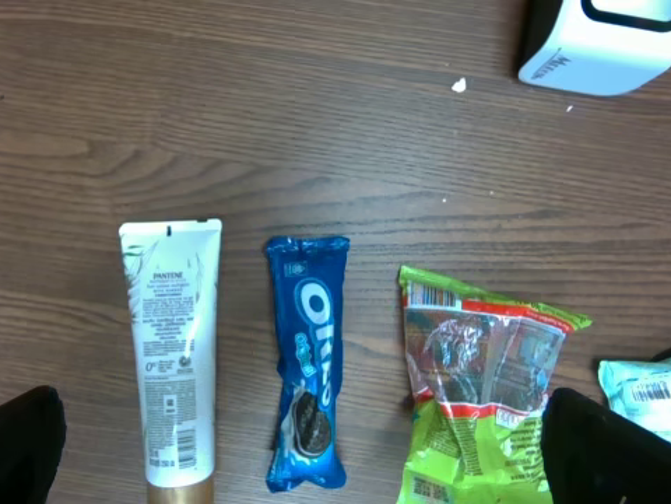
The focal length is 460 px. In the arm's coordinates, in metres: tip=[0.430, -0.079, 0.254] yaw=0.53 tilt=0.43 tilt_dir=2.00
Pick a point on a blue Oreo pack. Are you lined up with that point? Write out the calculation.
Blue Oreo pack: pixel (309, 259)
Spot straight below the gripper: (279, 291)
Offset right in the picture ≈ 0.022 m
Offset up in the picture ≈ 0.023 m
Picture right, in the arm's axes = (cos(yaw), sin(yaw)) = (cos(0.53), sin(0.53)) = (0.863, 0.506)
Picture up, in the arm's axes = (-sin(yaw), cos(yaw)) = (-0.506, 0.863)
Move = offset right × picture right + offset up × picture up = 0.022 × (0.863, 0.506) + 0.023 × (-0.506, 0.863) = (0.007, 0.031) m
New position = tip + move = (0.430, -0.079) + (0.007, 0.031) = (0.437, -0.048) m
Length of the move = √(0.007² + 0.031²) = 0.032 m
Lined up (within 0.02 m)? 0.032 ≥ 0.02, so no
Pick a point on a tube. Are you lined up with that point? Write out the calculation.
Tube: pixel (169, 249)
Spot straight below the gripper: (279, 291)
Offset right in the picture ≈ -0.082 m
Offset up in the picture ≈ 0.030 m
Picture right, in the arm's axes = (cos(yaw), sin(yaw)) = (cos(0.53), sin(0.53)) = (0.863, 0.506)
Picture up, in the arm's axes = (-sin(yaw), cos(yaw)) = (-0.506, 0.863)
Move = offset right × picture right + offset up × picture up = -0.082 × (0.863, 0.506) + 0.030 × (-0.506, 0.863) = (-0.086, -0.016) m
New position = tip + move = (0.430, -0.079) + (-0.086, -0.016) = (0.344, -0.095) m
Length of the move = √((-0.086)² + (-0.016)²) = 0.087 m
Lined up (within 0.02 m)? 0.087 ≥ 0.02, so no
